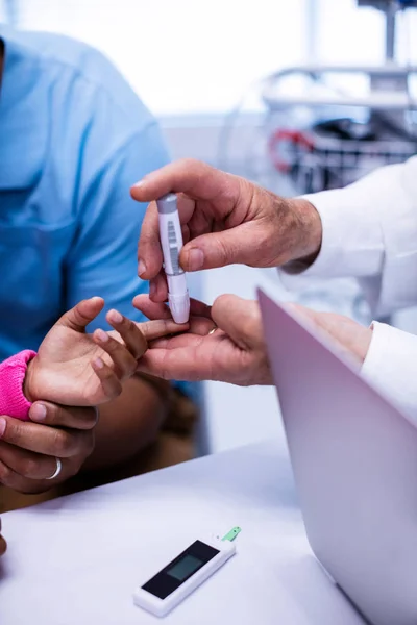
Give me the direct distance from the spot at pixel (214, 192) to the white lancet pen at (173, 257).
(a) 4.9 centimetres
(b) 14.0 centimetres
(c) 8.3 centimetres
(d) 23.7 centimetres

c

Q: distance between the spot at pixel (215, 432) and the spot at pixel (318, 248)?
(a) 30.5 centimetres
(b) 43.9 centimetres
(c) 21.2 centimetres
(d) 14.7 centimetres

c

What depth does the camera see the white lancet pen at?
(a) 86.5 centimetres
(b) 46.8 centimetres

a

